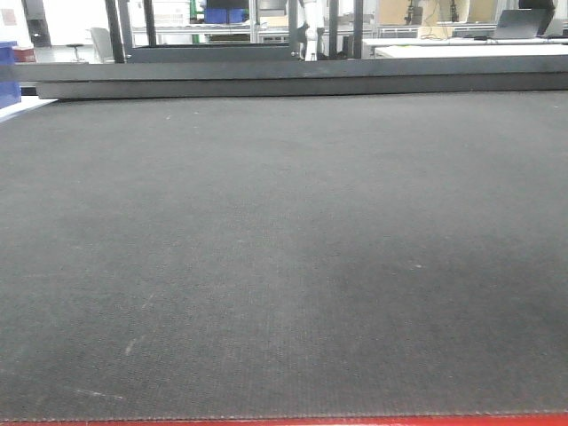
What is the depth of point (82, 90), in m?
1.05
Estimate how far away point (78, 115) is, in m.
0.93
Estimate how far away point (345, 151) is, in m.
0.65
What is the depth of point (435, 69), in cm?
101.5
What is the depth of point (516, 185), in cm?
50.6
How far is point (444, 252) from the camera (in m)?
0.37
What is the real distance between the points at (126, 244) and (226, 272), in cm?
10.8
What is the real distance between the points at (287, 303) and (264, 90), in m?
0.82
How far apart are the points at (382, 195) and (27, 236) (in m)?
0.36
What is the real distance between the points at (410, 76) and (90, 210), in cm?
81.3
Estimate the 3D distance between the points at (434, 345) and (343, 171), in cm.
33.3
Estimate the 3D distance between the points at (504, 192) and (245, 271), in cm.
31.7
